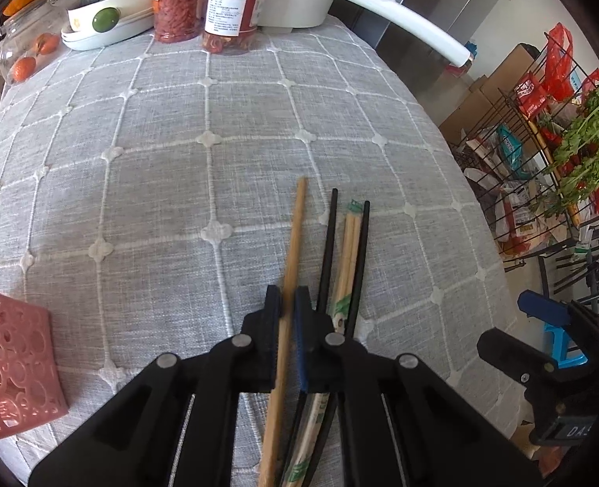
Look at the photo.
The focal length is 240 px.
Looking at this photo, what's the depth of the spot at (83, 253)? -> about 0.097 meters
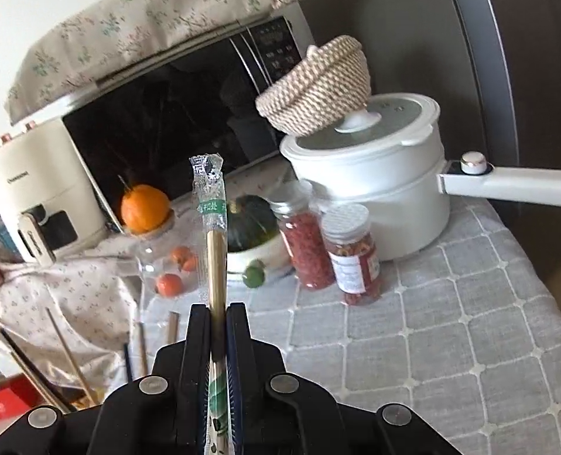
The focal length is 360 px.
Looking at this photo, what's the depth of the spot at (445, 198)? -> about 0.465 meters
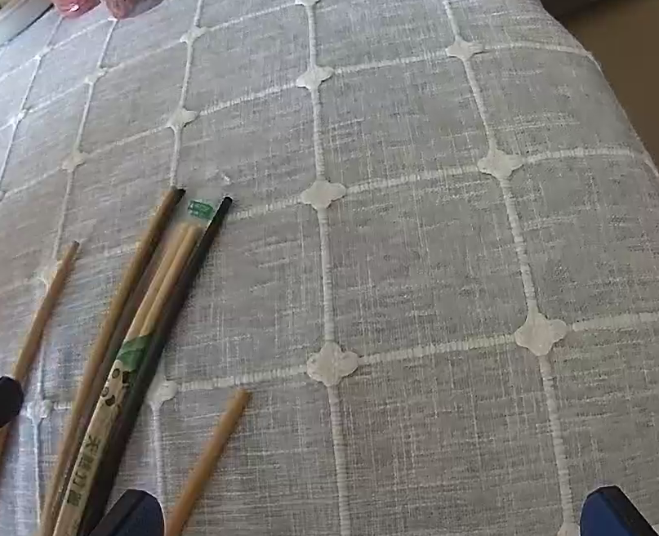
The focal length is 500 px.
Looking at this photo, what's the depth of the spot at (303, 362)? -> about 0.174 meters
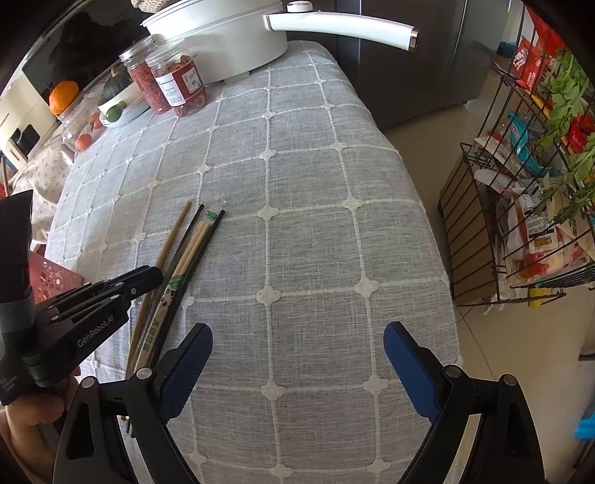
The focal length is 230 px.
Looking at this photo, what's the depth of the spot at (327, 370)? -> about 0.143 meters
